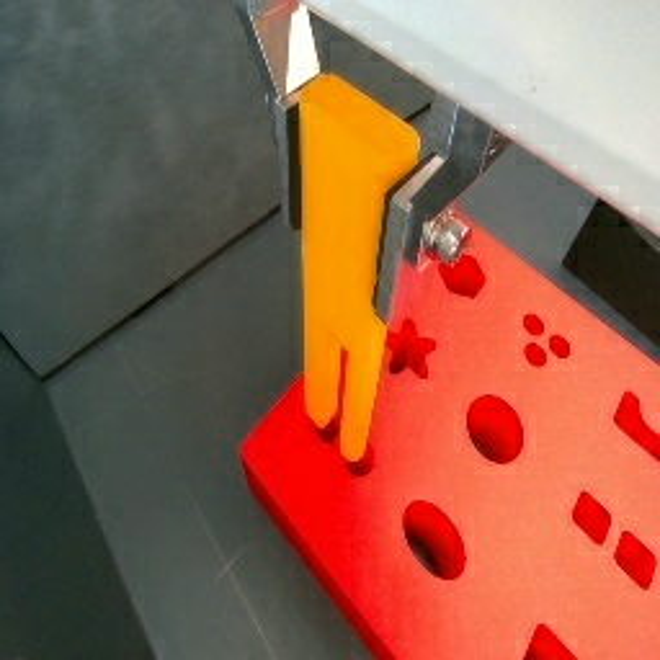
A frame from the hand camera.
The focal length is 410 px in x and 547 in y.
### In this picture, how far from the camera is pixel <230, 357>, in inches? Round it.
13 in.

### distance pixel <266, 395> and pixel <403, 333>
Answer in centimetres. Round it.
11 cm.

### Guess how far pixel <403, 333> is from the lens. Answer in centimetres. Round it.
29 cm.

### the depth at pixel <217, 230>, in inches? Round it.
15 in.

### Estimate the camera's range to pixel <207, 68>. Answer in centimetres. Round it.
35 cm.

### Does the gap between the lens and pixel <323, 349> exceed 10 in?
No.

